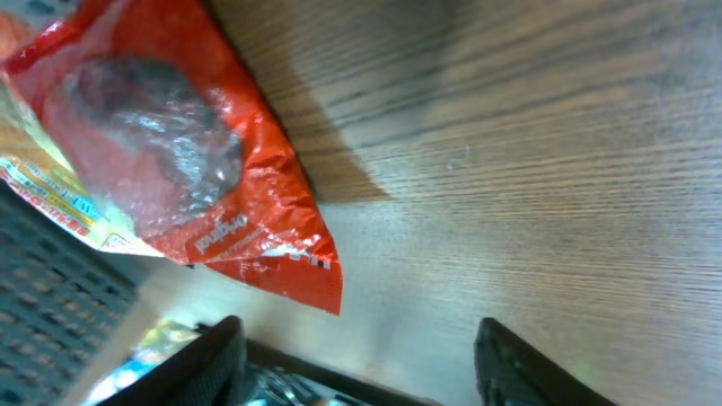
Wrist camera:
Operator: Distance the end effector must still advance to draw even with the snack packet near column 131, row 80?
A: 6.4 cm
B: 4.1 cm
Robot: A: 6.4 cm
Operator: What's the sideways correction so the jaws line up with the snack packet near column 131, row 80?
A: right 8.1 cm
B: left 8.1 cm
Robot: B: left 8.1 cm
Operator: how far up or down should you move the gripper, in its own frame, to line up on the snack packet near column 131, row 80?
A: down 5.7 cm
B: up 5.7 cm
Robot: B: up 5.7 cm
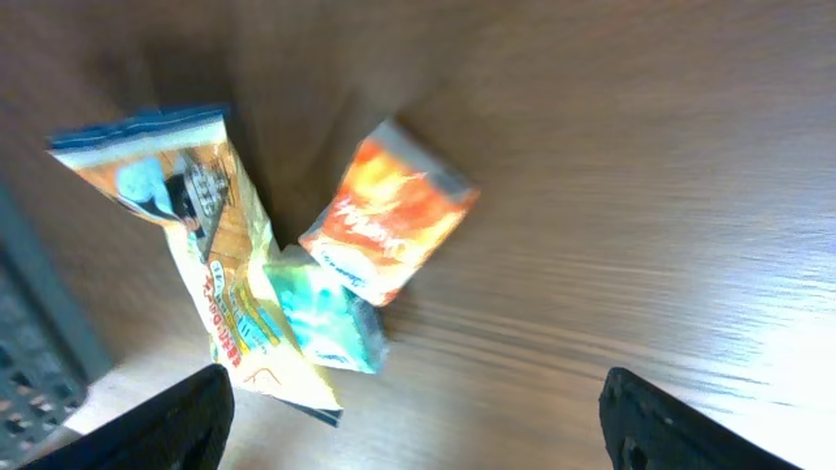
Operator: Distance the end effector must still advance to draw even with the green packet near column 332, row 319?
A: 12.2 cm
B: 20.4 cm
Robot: A: 12.2 cm
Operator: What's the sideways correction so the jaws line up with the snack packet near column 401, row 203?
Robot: left 0.6 cm
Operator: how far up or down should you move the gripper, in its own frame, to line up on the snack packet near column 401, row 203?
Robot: up 0.7 cm
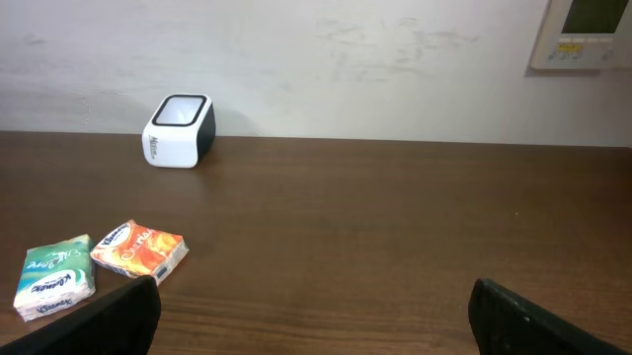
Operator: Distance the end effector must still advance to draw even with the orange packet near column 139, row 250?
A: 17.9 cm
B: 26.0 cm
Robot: A: 17.9 cm
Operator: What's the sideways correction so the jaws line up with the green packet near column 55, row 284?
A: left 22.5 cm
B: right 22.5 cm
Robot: A: left 22.5 cm
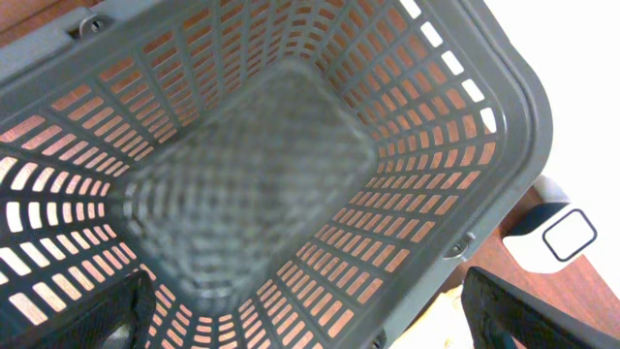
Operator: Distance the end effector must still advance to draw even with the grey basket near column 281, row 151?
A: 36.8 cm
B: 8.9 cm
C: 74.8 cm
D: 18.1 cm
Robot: A: 36.8 cm
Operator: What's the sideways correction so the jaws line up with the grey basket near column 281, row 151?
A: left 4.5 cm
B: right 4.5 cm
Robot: A: left 4.5 cm
